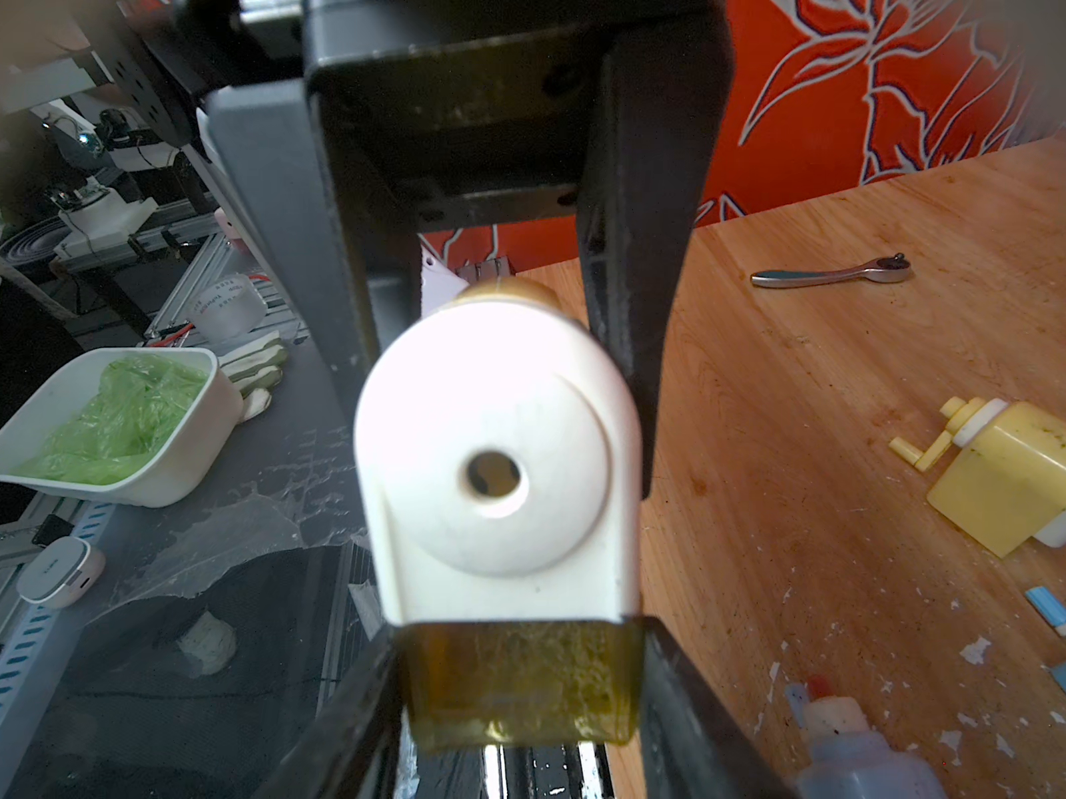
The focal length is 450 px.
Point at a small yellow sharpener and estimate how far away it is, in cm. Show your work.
Pixel: (1035, 478)
Opposite edges: (979, 541), (1046, 412)
Apparent span = sqrt((1046 - 979)**2 + (541 - 412)**2) = 145 px
Real span ~ 8.8 cm
Depth = focal length * real span / apparent span = 450 * 8.8 / 145 = 27.3 cm
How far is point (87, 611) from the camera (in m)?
0.40
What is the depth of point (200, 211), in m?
0.93
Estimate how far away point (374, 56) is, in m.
0.07
